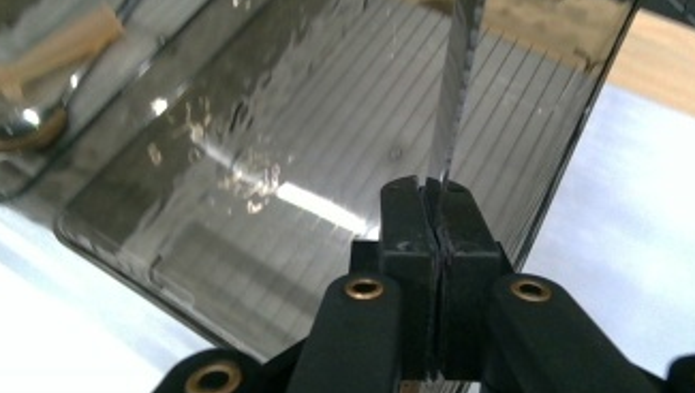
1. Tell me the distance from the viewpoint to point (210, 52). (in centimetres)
approx. 23.5 centimetres
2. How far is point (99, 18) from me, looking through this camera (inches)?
approx. 11.6 inches
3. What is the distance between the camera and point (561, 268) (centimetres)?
approx. 23.4 centimetres
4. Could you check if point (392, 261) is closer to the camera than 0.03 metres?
no
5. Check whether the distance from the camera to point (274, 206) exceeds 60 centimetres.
no
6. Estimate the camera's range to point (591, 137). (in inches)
approx. 10.4 inches
